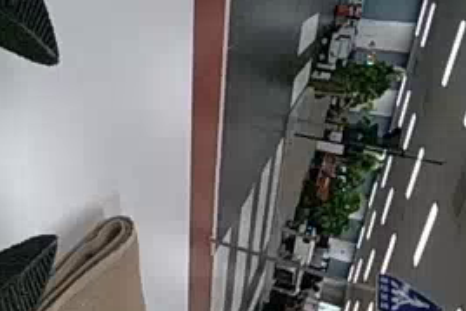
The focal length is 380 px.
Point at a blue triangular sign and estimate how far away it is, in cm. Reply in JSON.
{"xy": [404, 297], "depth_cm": 304.5}
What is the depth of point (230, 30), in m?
3.201
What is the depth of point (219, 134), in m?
3.530
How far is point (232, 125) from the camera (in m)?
3.811
